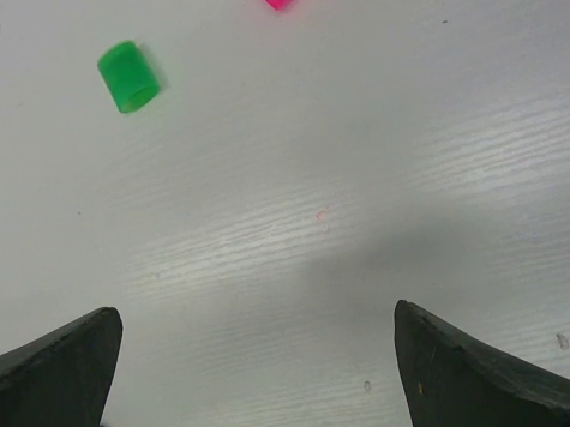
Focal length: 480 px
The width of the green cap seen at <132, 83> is 26 millimetres.
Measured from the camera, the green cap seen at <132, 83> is 257 millimetres away.
